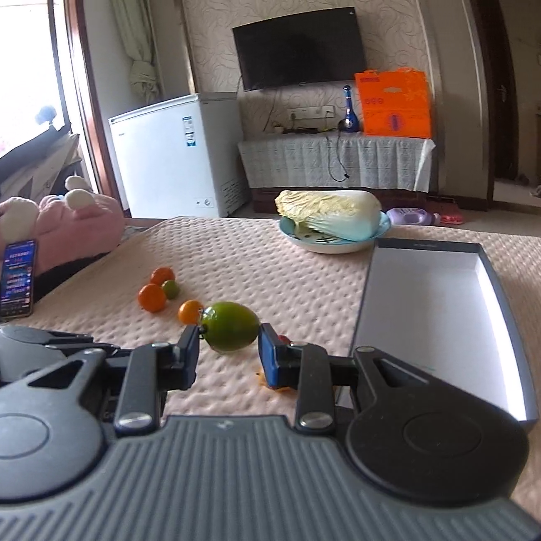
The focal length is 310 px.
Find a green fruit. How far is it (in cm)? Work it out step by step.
Position in the image: (229, 326)
Edge pixels: (225, 302), (235, 350)
Span in the image = √((235 − 225)² + (350 − 302)²) = 49 px
Actual span ≈ 2.3 cm
Distance from the camera = focal length × actual span ÷ span in the image = 310 × 2.3 ÷ 49 = 14.6 cm
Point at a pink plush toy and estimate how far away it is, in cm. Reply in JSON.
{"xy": [81, 226], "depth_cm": 57.4}
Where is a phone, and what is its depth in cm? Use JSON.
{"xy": [19, 256], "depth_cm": 51.4}
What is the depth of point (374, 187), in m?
1.656
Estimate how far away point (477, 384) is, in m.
0.199
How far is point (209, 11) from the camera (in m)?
1.953
